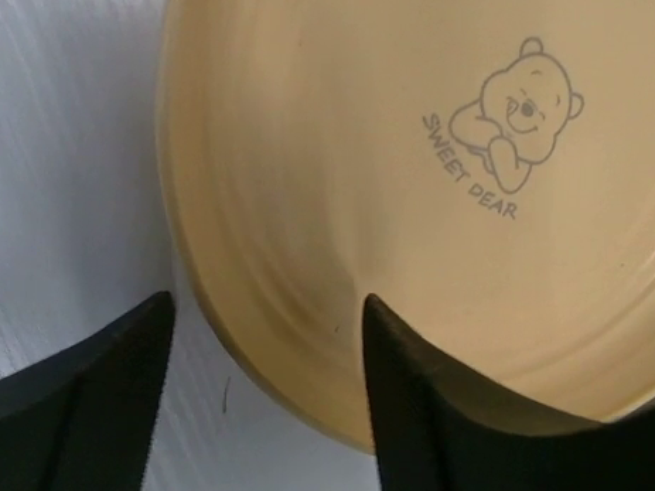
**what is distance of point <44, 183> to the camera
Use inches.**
5

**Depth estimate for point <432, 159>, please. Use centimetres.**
16

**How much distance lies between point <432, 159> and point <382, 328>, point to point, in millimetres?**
62

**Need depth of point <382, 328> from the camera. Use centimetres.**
12

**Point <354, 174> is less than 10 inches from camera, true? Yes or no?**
Yes

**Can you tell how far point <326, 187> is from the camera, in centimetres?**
15

